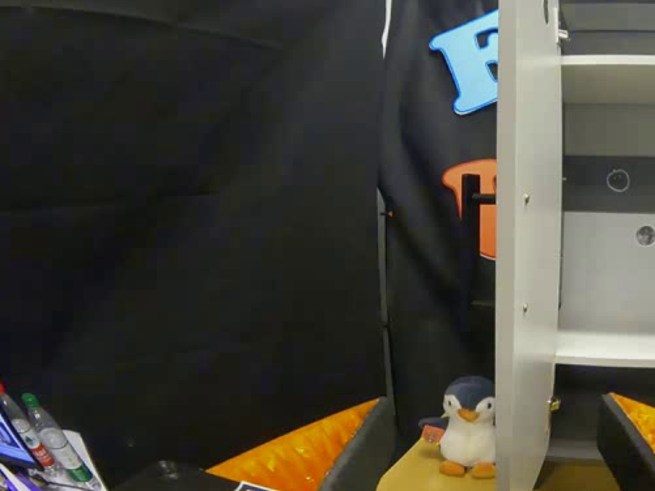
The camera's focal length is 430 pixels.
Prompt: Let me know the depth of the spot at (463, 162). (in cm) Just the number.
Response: 98.5

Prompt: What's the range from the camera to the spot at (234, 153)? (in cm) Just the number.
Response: 82.8

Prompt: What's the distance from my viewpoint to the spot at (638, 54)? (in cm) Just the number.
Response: 50.2

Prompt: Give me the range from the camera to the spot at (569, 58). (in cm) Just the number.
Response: 39.0

